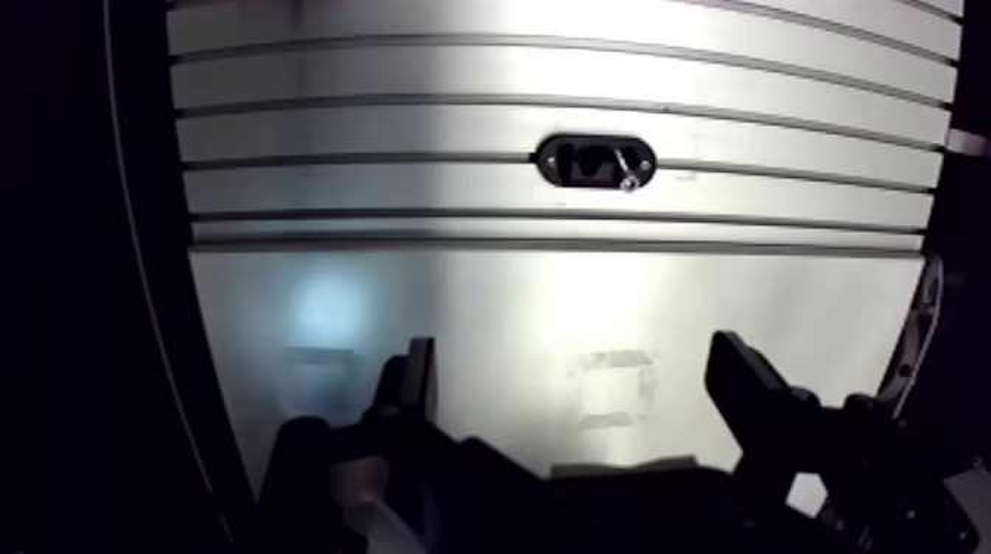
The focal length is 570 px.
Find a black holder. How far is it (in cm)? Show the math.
Position in the image: (572, 159)
Opposite edges: (592, 188), (596, 135)
Apparent size = √((596 − 592)² + (188 − 135)²) = 53 px
True size ≈ 4.5 cm
Depth = focal length × true size ÷ apparent size = 570 × 4.5 ÷ 53 = 48.4 cm
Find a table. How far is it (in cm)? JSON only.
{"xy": [826, 302], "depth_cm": 52.7}
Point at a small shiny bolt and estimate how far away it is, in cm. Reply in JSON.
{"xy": [630, 181], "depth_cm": 46.1}
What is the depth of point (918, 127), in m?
0.448
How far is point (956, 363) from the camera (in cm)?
59.7
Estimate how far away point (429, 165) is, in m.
0.472
